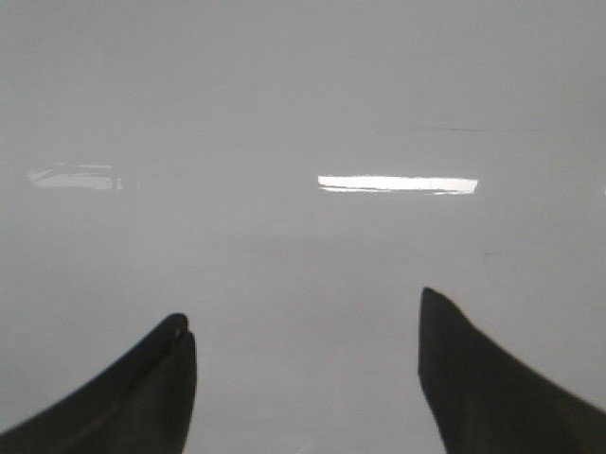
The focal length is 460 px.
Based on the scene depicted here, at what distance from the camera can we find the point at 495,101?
0.358 metres

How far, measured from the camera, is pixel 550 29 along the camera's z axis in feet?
1.176

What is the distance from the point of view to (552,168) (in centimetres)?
35.0

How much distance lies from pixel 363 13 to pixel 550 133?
17.3cm

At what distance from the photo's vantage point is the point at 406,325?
35.1 centimetres

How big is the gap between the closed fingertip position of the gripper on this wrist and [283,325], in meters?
0.255

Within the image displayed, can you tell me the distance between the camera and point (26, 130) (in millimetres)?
396

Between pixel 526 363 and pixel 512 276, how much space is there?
0.063 m

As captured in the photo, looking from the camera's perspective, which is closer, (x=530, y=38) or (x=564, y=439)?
(x=564, y=439)

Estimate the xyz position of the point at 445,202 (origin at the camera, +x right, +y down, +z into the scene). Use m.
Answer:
(0.106, -0.011, 0.356)

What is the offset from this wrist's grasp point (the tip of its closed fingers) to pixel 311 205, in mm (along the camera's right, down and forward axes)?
(3, -41, 251)

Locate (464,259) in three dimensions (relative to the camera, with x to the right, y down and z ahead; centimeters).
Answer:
(11.9, 3.2, 35.1)

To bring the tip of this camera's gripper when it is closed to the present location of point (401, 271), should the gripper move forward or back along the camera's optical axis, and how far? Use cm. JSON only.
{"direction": "forward", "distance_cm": 23.8}

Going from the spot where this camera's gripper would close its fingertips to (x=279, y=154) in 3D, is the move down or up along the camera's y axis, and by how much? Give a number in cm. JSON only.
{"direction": "up", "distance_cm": 8.2}

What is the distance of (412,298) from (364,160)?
0.371 feet

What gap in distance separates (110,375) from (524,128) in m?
0.349

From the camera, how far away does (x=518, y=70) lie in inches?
14.12

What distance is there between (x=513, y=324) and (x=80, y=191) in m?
0.358

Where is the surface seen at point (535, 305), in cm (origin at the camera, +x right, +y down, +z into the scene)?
(16.7, 6.4, 34.2)

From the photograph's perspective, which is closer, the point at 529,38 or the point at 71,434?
the point at 71,434

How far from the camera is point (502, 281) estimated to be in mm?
347

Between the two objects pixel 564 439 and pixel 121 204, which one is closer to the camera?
pixel 564 439

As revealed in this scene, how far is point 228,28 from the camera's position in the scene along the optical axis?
38.4cm

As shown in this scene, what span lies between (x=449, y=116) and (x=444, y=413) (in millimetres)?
298

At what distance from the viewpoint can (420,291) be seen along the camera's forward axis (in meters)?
0.352
